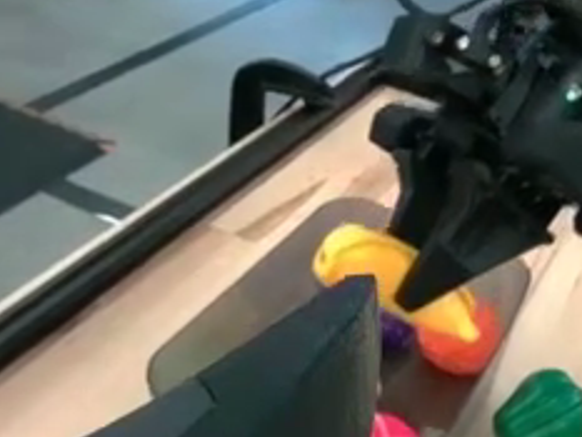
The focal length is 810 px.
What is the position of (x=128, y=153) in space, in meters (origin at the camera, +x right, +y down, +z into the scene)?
(-0.423, -0.181, 2.347)

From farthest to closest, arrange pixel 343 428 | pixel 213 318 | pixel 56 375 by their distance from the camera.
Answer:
pixel 56 375, pixel 213 318, pixel 343 428

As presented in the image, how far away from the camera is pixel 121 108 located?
100.15 inches

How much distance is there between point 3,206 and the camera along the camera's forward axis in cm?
211.7

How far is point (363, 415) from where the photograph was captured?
0.318 ft

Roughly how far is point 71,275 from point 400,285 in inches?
10.05

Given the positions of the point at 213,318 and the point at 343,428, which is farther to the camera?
the point at 213,318

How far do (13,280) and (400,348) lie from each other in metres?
1.525

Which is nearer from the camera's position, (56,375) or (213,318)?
(213,318)

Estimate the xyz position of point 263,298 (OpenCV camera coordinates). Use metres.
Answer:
(-0.013, 0.045, 0.479)

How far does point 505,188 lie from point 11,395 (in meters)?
0.301

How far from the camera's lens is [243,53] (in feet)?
9.569

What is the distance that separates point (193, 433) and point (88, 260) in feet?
1.702

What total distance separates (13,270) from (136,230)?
1405 millimetres

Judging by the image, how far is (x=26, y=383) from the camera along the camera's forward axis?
50.4cm

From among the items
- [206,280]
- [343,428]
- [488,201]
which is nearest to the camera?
[343,428]

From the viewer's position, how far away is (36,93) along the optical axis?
258.7 cm

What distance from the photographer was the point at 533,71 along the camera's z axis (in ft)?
1.263

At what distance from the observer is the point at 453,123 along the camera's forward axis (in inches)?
15.92

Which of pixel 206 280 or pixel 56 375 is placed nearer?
pixel 56 375

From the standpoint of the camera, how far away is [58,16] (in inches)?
120.79

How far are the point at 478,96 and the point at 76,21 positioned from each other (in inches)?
112.29

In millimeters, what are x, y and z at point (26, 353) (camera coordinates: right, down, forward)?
(-149, 77, 523)
